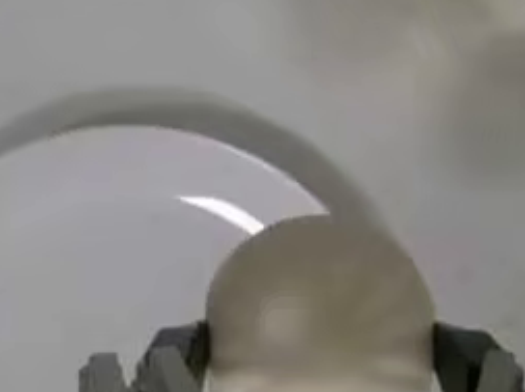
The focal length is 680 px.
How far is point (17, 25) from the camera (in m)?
0.394
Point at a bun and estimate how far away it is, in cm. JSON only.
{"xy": [318, 308], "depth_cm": 21.8}
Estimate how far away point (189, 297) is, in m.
0.409
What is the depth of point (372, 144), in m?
0.427
